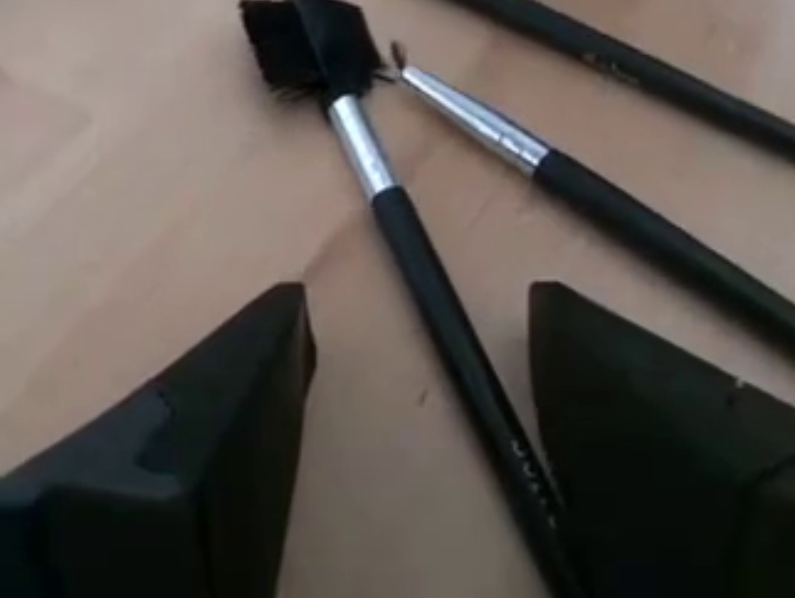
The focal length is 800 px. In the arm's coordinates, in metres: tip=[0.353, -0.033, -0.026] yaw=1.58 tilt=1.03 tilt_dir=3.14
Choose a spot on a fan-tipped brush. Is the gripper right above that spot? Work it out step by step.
Fan-tipped brush: at (378, 193)
Spot straight below the gripper: (421, 327)
Offset right in the picture ~ -0.005 m
Offset up in the picture ~ 0.017 m
Picture right, in the arm's axes = (cos(yaw), sin(yaw)) = (cos(1.58), sin(1.58)) = (-0.009, 1.000)
Picture up, in the arm's axes = (-sin(yaw), cos(yaw)) = (-1.000, -0.009)
Move = offset right * picture right + offset up * picture up = -0.005 * (-0.009, 1.000) + 0.017 * (-1.000, -0.009) = (-0.017, -0.005) m
Target = tip + move = (0.353, -0.033) + (-0.017, -0.005) = (0.336, -0.038) m
Distance to move = sqrt((-0.017)**2 + (-0.005)**2) = 0.018 m
Lined up (within 0.02 m)? 0.018 < 0.02, so yes
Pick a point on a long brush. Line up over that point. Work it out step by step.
Long brush: at (588, 33)
Spot straight below the gripper: (421, 327)
Offset right in the picture ~ 0.031 m
Offset up in the picture ~ 0.053 m
Picture right, in the arm's axes = (cos(yaw), sin(yaw)) = (cos(1.58), sin(1.58)) = (-0.009, 1.000)
Picture up, in the arm's axes = (-sin(yaw), cos(yaw)) = (-1.000, -0.009)
Move = offset right * picture right + offset up * picture up = 0.031 * (-0.009, 1.000) + 0.053 * (-1.000, -0.009) = (-0.053, 0.031) m
Target = tip + move = (0.353, -0.033) + (-0.053, 0.031) = (0.300, -0.002) m
Distance to move = sqrt((-0.053)**2 + 0.031**2) = 0.061 m
Lined up before the move (within 0.02 m)? 0.061 >= 0.02, so no
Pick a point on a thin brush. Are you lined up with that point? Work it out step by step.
Thin brush: at (662, 240)
Spot straight below the gripper: (421, 327)
Offset right in the picture ~ 0.034 m
Offset up in the picture ~ 0.010 m
Picture right, in the arm's axes = (cos(yaw), sin(yaw)) = (cos(1.58), sin(1.58)) = (-0.009, 1.000)
Picture up, in the arm's axes = (-sin(yaw), cos(yaw)) = (-1.000, -0.009)
Move = offset right * picture right + offset up * picture up = 0.034 * (-0.009, 1.000) + 0.010 * (-1.000, -0.009) = (-0.010, 0.034) m
Target = tip + move = (0.353, -0.033) + (-0.010, 0.034) = (0.343, 0.001) m
Distance to move = sqrt((-0.010)**2 + 0.034**2) = 0.035 m
Lined up (within 0.02 m)? 0.035 >= 0.02, so no
